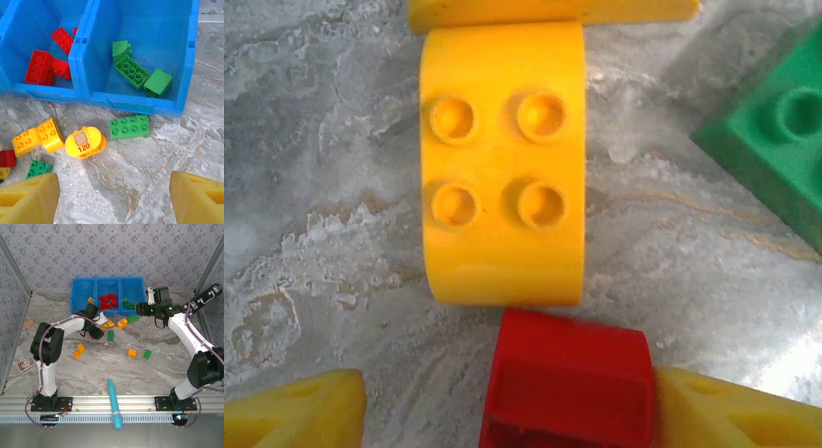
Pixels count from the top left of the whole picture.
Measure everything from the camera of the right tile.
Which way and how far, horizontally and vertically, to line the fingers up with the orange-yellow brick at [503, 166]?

Right 0.0 cm and up 4.8 cm.

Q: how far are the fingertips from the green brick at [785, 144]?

7.4 cm.

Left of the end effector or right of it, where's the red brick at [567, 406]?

Right.

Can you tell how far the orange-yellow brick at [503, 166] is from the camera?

8.1 cm.

